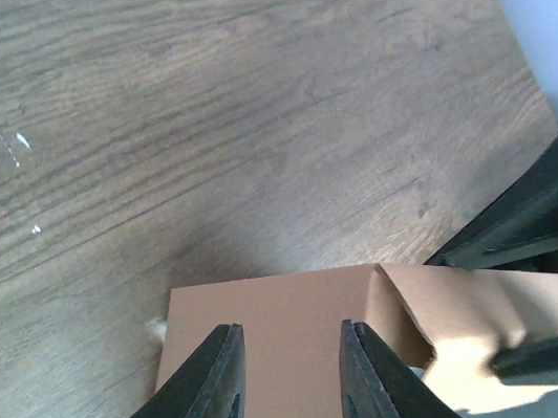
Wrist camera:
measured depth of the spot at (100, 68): 0.317 metres
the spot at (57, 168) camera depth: 0.294 metres
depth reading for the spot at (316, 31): 0.412 metres
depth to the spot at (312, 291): 0.160 metres
